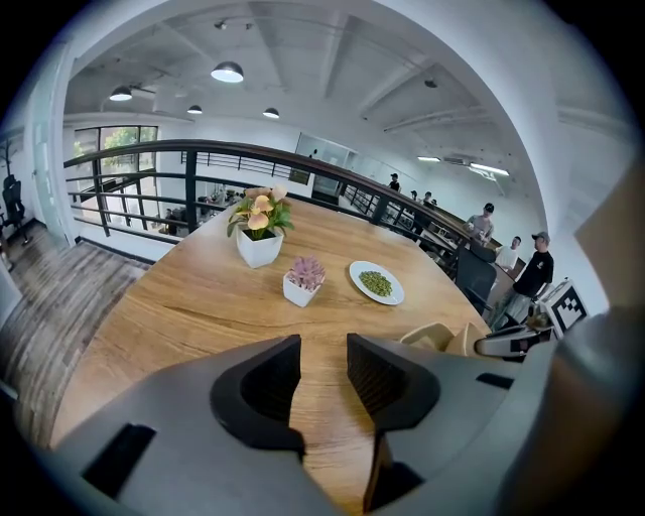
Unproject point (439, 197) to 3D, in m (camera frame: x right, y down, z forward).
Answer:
(4.236, -2.281, 4.414)

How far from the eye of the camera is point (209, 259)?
0.847 feet

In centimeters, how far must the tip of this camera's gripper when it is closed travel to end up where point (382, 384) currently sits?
5.6

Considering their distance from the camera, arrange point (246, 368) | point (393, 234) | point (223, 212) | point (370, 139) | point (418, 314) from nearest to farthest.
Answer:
point (246, 368) → point (418, 314) → point (223, 212) → point (393, 234) → point (370, 139)

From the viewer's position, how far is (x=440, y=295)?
44.4cm

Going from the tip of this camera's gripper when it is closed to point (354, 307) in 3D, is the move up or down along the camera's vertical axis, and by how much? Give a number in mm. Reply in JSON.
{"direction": "down", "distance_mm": 39}

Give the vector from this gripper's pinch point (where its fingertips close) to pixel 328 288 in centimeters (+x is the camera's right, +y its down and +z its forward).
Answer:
(0.4, 0.5, 19.6)

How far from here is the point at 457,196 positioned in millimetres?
3757

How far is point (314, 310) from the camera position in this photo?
25.0 centimetres

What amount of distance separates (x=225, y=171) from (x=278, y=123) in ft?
8.95

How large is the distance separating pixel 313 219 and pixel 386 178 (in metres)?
6.38

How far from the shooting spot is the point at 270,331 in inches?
7.72

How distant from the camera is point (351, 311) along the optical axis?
274mm

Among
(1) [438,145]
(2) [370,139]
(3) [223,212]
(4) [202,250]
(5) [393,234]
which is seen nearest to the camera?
(4) [202,250]

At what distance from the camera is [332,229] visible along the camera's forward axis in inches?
22.86

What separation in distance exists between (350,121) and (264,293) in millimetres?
6523

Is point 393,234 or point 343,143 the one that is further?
point 343,143

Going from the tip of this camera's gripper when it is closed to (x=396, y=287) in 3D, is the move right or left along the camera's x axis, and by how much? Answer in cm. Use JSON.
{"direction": "right", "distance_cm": 19.0}

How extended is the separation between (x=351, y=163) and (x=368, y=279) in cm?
663.1

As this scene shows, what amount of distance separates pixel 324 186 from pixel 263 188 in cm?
618.9

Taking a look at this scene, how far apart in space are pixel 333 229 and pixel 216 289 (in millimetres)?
460

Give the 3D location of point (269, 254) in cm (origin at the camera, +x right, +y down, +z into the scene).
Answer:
(-10.1, -1.1, 28.5)

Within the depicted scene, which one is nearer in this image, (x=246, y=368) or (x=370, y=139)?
(x=246, y=368)

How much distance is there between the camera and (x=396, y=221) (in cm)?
264.2

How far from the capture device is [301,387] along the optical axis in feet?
0.49

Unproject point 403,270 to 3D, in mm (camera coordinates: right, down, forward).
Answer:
(288, 36, 497)

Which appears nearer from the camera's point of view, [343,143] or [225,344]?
[225,344]
